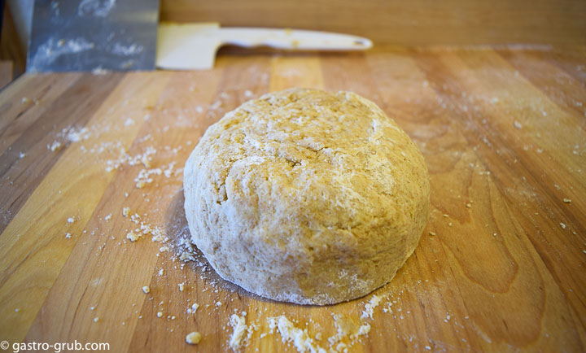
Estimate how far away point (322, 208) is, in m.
0.248
